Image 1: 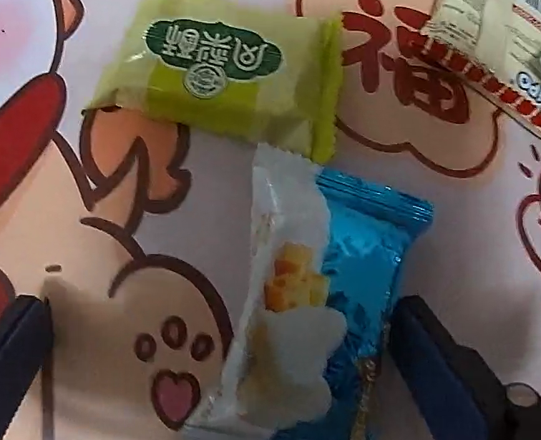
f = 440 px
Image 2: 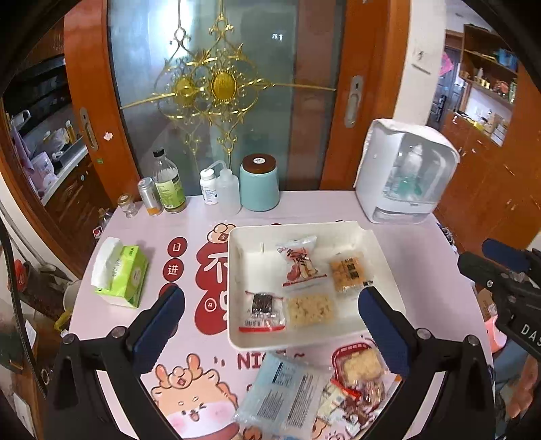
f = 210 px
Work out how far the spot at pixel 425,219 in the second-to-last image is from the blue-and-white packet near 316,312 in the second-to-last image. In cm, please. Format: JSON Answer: {"result_cm": 4.1}
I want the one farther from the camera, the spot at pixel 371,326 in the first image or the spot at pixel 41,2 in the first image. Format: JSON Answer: {"result": "spot at pixel 41,2 in the first image"}
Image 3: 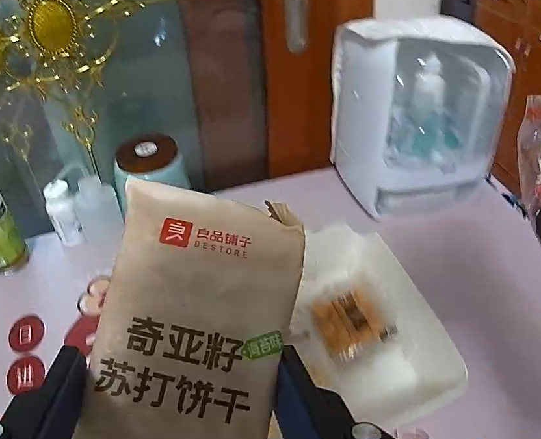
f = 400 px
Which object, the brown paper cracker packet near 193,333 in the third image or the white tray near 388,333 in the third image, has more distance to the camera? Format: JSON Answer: {"result": "white tray"}
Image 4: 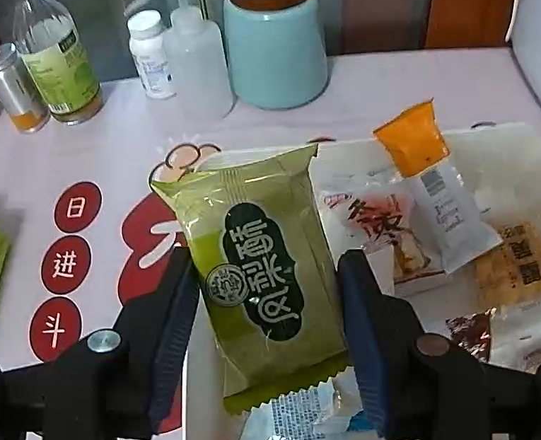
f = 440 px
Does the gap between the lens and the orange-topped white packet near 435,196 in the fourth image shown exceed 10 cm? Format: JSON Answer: {"result": true}
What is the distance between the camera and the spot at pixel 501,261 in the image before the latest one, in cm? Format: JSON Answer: {"result_cm": 57.5}
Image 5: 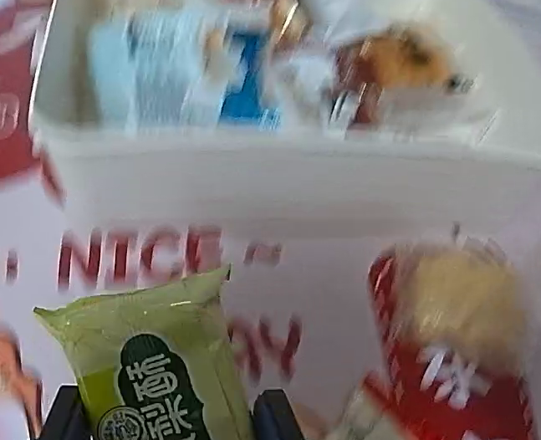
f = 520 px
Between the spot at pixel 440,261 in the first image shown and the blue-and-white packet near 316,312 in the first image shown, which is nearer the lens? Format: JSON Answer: {"result": "blue-and-white packet near 316,312 in the first image shown"}
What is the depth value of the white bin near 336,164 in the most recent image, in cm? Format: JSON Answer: {"result_cm": 25.0}
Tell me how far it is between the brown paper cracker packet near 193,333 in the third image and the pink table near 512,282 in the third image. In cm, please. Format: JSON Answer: {"result_cm": 60.0}
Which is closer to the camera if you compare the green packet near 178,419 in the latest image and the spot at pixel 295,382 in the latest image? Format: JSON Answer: {"result": "green packet near 178,419 in the latest image"}
